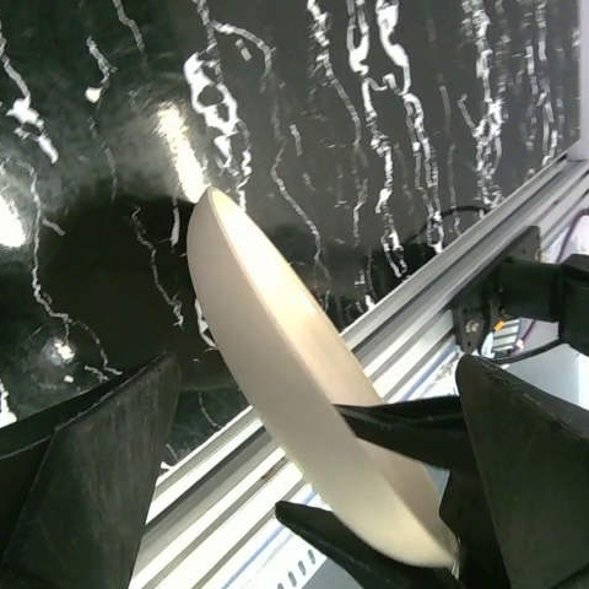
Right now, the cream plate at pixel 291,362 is 0.01 m from the gripper tips.
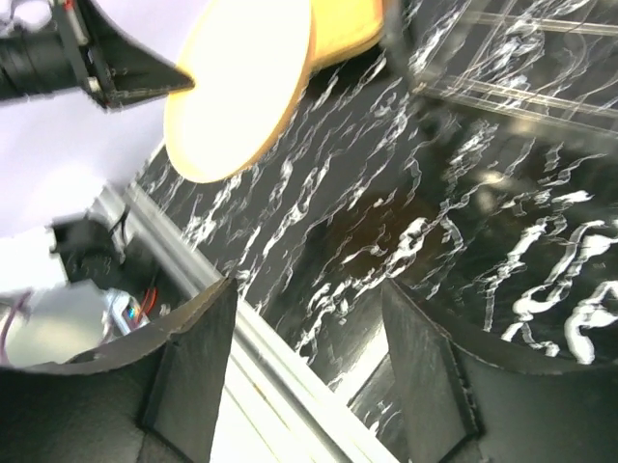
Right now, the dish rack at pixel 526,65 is 0.41 m from the gripper tips.
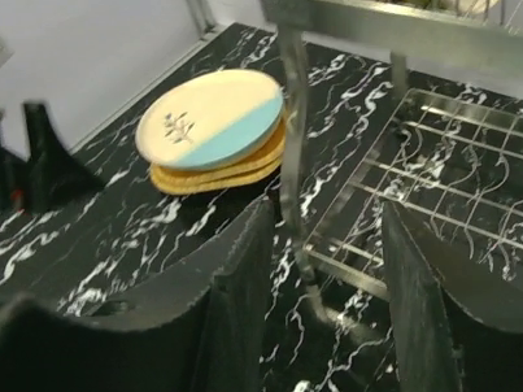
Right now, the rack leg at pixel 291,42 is 0.28 m from the gripper tips.
